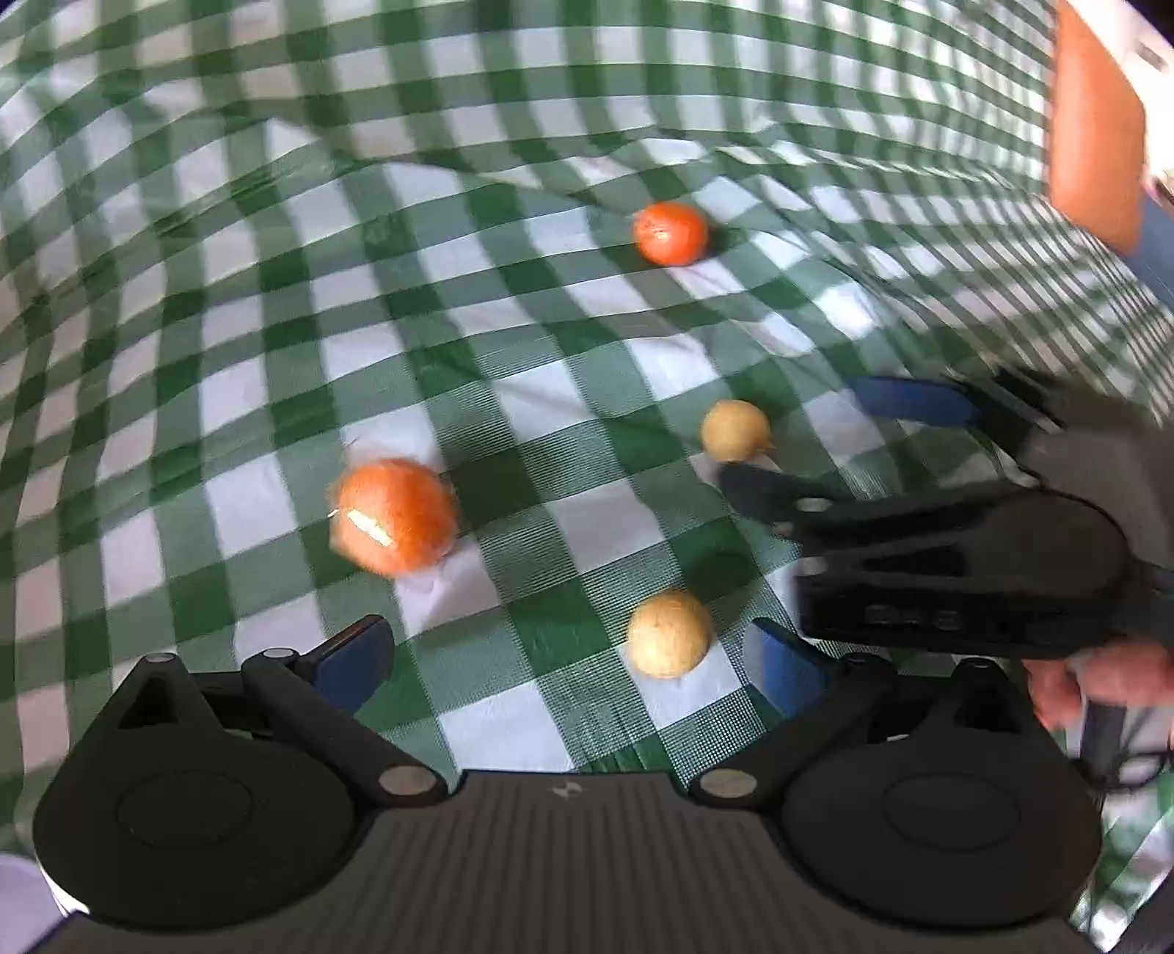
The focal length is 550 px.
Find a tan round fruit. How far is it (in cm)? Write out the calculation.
Pixel: (670, 624)
Edges: (669, 591), (669, 677)
Span in pixels = 677 - 591 = 86 px
Actual span: about 2.6 cm
Depth = focal length * actual span / span in pixels = 550 * 2.6 / 86 = 16.6 cm
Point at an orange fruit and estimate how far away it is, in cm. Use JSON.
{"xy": [393, 521], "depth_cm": 15.6}
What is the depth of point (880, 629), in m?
0.104
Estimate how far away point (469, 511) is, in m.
0.188
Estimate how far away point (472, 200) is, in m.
0.260
